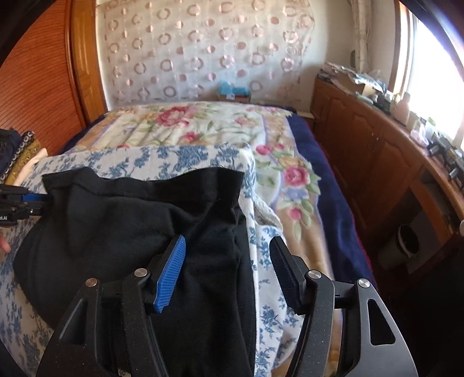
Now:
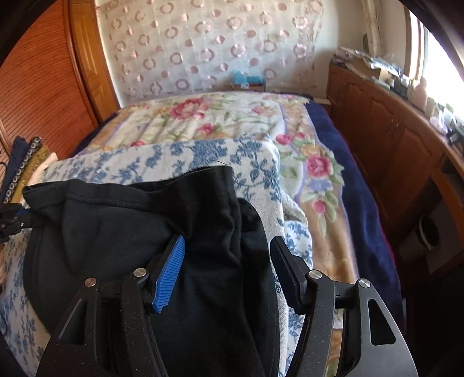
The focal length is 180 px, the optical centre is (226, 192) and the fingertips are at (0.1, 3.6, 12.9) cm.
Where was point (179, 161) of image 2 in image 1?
[165, 163]
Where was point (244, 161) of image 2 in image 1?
[222, 165]
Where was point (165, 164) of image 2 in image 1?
[152, 165]
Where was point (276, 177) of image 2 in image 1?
[248, 179]
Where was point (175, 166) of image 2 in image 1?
[161, 167]
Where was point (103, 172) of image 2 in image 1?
[94, 169]
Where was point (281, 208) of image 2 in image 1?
[256, 213]
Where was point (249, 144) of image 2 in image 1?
[228, 151]
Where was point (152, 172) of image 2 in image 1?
[140, 171]
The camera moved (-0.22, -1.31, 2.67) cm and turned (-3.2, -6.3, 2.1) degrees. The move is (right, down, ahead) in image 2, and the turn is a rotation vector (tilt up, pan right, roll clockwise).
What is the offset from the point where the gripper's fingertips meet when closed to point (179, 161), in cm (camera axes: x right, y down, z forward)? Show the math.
Match in image 1: (165, 163)
Lens distortion: small
Corrected for the turn = (165, 163) rotated by (3.2, 6.3, -2.1) degrees = (185, 155)
Disparity in x = 185 - 179 = 6 px, too small to triangulate
Depth ≈ 22.2 cm
Right of the camera ≈ -6.0 cm
Down from the camera ≈ -4.0 cm
Offset = (right, down, depth) - fingertips = (-6.0, -4.0, 22.2) - (0.1, 3.6, 12.9) = (-6.1, -7.6, 9.3) cm
Between the fingers? no
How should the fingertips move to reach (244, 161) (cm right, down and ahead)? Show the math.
Match in image 1: (222, 165)
Lens distortion: small
Corrected for the turn = (222, 165) rotated by (3.2, 6.3, -2.1) degrees = (241, 154)
Disparity in y = 154 - 161 = -7 px, too small to triangulate
Depth ≈ 20.9 cm
Right of the camera = (x - centre x) * depth / focal length = (244 - 226) * 20.9 / 180 = 2.1 cm
Down from the camera = (y - centre y) * depth / focal length = (161 - 192) * 20.9 / 180 = -3.6 cm
Offset = (right, down, depth) - fingertips = (2.1, -3.6, 20.9) - (0.1, 3.6, 12.9) = (2.0, -7.2, 8.0) cm
Between the fingers? no
